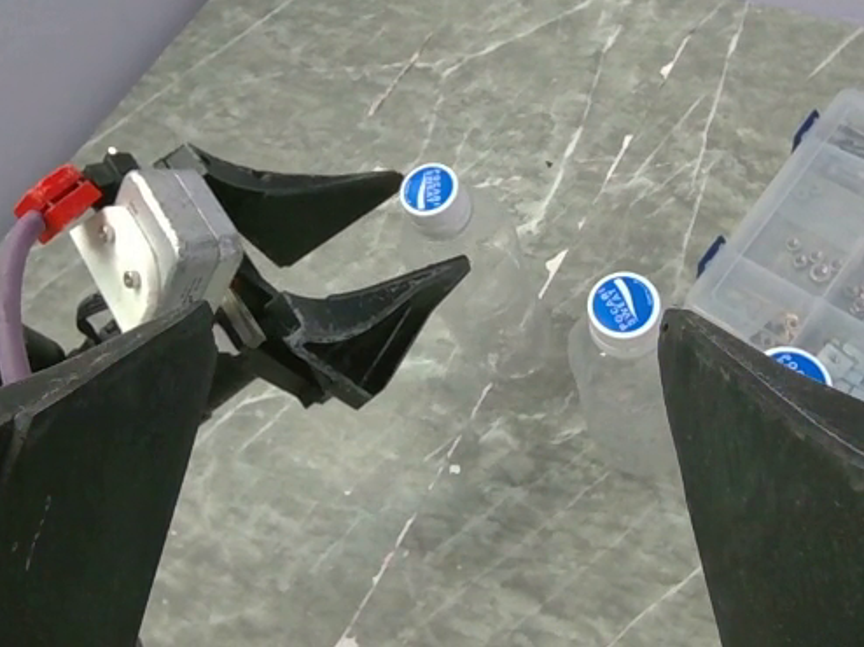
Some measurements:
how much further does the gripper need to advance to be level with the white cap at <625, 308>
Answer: Looks like 0.092 metres.
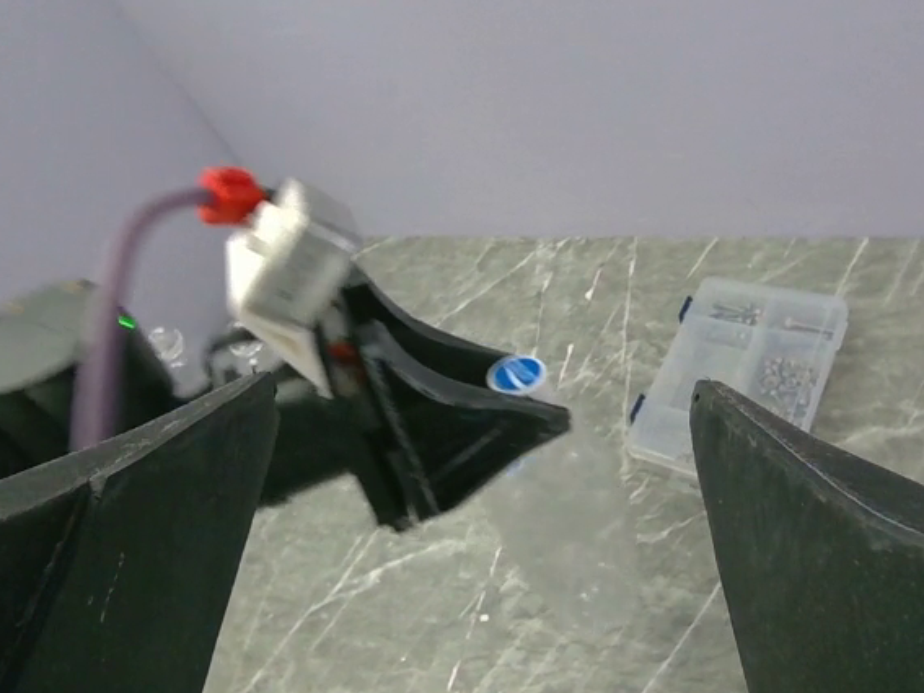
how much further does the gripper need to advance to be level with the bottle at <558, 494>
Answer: Looks like 0.085 metres.
